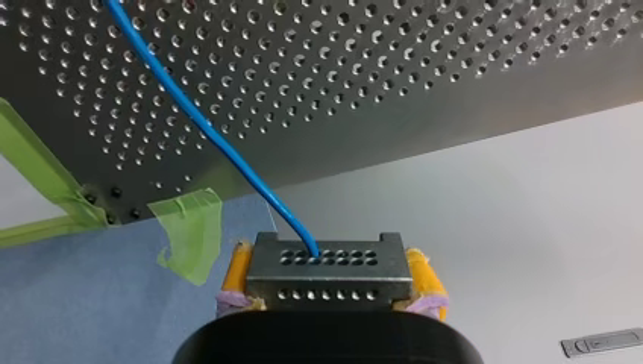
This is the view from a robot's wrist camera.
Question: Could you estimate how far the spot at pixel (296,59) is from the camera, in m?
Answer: 0.349 meters

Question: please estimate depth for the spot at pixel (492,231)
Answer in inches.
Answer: 21.6 inches

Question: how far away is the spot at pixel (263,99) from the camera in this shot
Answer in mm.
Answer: 370 millimeters

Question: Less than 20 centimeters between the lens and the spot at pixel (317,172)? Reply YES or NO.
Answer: NO

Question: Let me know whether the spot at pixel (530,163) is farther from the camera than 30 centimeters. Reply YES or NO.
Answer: YES

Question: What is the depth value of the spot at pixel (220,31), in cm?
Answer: 33.0 centimeters

